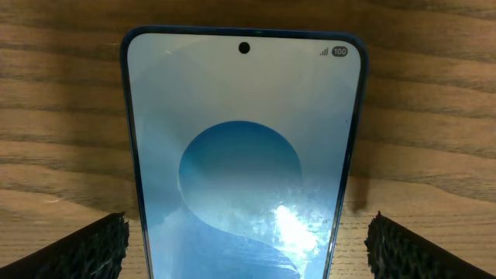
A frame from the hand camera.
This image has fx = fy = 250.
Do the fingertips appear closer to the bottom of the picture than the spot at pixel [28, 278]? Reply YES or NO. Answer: NO.
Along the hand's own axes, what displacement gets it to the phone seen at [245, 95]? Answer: Left: 0.1 centimetres, up: 5.0 centimetres and forward: 0.6 centimetres.
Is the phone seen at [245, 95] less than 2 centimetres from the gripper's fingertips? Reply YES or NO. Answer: NO.
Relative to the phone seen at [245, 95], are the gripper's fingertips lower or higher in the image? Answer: Lower.
